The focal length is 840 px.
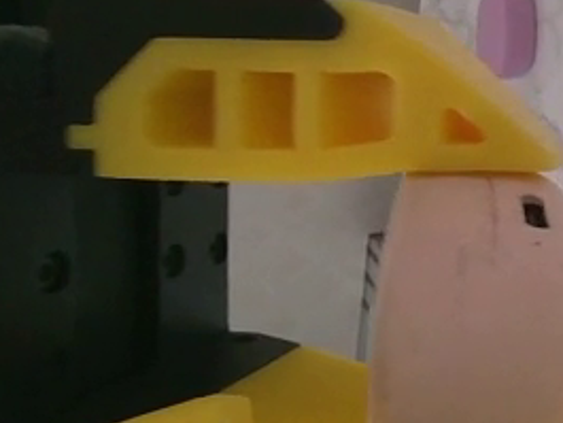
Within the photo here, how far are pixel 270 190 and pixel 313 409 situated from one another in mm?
660

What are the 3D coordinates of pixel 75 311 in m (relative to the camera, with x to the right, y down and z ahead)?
(-0.033, 0.016, 0.150)

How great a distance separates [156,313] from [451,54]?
78 mm

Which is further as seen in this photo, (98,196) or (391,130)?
(98,196)

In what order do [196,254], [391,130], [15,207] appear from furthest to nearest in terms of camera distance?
[196,254], [15,207], [391,130]

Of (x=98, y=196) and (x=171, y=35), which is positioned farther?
(x=98, y=196)

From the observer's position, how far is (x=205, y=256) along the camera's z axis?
17.3cm

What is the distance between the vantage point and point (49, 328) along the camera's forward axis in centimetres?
14.5

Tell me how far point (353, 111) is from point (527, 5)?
16.83 inches

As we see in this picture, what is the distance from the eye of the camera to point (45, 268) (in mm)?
145

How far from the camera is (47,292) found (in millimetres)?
145

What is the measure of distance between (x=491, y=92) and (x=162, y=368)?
0.268 feet

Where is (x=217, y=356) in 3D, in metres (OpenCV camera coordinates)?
(-0.011, 0.026, 0.161)

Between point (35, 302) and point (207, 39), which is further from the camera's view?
point (35, 302)

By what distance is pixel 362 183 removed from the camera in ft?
2.671

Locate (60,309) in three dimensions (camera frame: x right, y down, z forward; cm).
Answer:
(-3.5, 1.5, 14.7)

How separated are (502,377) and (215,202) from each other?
0.300 ft

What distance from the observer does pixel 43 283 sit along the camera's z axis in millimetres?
145

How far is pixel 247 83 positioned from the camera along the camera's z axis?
116mm

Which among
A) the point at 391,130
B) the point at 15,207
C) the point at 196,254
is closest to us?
the point at 391,130

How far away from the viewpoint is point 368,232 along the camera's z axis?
0.840 meters

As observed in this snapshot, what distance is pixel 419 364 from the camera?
9.8 centimetres
